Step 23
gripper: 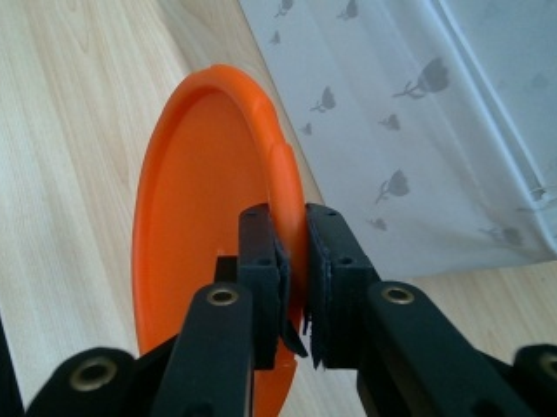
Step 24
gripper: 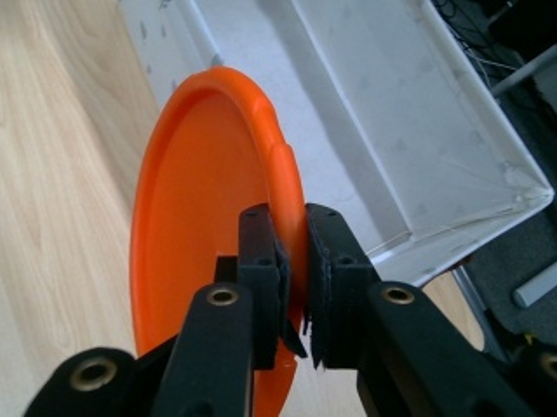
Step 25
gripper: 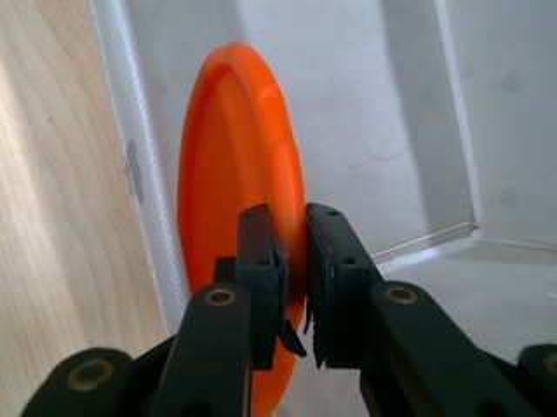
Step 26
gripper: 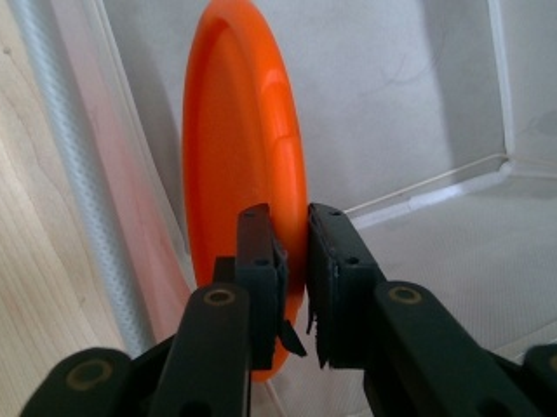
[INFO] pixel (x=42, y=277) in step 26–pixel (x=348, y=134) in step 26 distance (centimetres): 23.6
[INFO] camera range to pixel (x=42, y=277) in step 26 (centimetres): 24.7
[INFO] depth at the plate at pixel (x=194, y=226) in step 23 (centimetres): 20.9
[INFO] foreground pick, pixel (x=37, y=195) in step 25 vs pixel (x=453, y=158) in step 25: pixel (x=37, y=195) in step 25
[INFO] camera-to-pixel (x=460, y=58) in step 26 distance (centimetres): 28.6
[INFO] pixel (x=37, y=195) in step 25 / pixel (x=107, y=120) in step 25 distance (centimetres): 7.3
